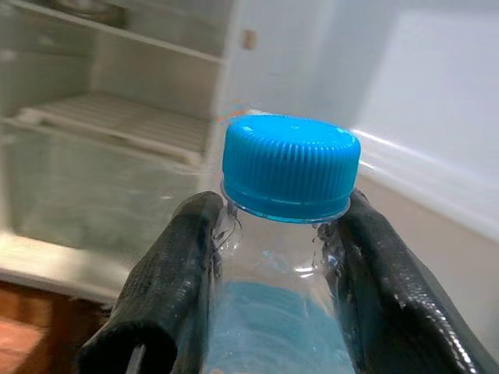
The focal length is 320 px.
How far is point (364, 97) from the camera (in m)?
0.25
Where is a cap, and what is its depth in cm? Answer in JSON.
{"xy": [290, 167], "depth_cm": 6.4}
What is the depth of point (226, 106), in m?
0.28
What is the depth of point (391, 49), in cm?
23.8
